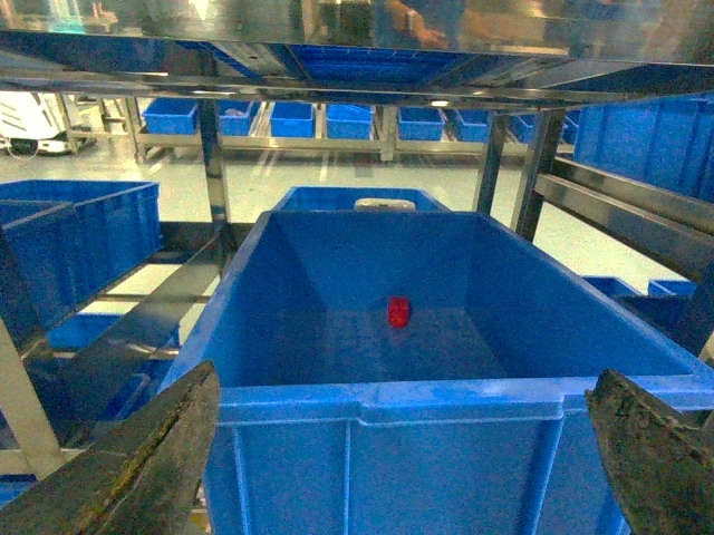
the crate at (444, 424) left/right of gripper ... Right.
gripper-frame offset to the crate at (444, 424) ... 1.5 inches to the right, 5.5 inches down, 4.4 inches forward.
